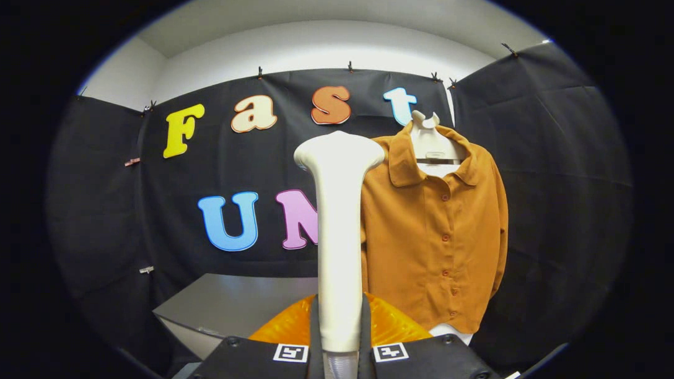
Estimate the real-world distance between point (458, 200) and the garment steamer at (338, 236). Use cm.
37.5 cm.
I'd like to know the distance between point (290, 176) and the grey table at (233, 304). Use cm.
65.4 cm.
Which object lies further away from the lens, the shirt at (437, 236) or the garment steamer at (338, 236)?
The shirt.
